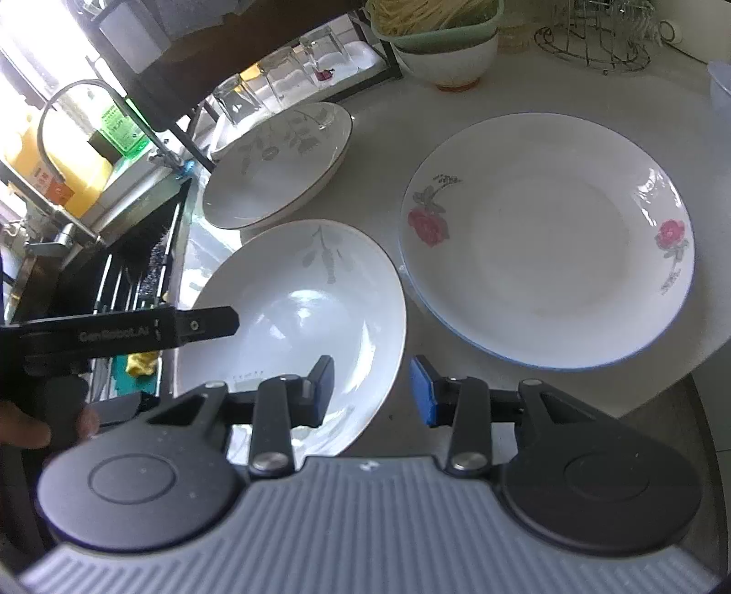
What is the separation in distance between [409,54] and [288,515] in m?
0.352

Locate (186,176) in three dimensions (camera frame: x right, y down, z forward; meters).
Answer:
(-0.297, -0.169, 0.471)

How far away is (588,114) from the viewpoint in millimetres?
249

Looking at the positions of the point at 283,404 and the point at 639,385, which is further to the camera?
the point at 639,385

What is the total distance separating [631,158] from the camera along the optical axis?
0.576 feet

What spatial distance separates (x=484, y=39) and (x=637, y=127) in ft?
0.565

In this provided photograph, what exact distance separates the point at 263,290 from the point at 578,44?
49.9cm

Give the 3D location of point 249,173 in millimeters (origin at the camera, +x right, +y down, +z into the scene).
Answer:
(-146, -130, 377)

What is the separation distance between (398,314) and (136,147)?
0.669m

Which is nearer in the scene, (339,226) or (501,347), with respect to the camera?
(501,347)

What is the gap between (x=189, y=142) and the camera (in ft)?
1.233

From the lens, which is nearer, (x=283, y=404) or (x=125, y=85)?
(x=283, y=404)

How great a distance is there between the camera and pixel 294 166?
35.5 centimetres

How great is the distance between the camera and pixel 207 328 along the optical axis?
0.171m

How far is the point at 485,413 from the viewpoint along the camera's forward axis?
71mm

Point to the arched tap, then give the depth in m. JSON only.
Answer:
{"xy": [119, 99], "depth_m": 0.349}

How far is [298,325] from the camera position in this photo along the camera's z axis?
0.806 ft

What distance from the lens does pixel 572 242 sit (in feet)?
0.653
